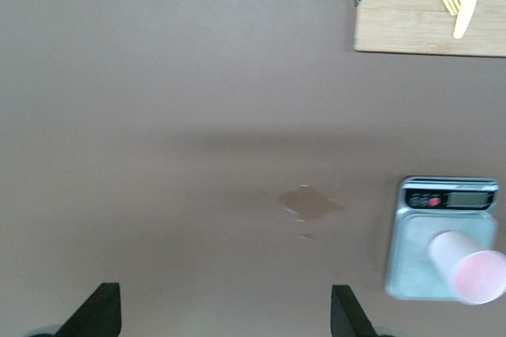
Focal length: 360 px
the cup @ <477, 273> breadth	2.5 inches
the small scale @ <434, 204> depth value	21.1 inches
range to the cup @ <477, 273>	17.5 inches
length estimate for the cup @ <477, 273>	4.2 inches
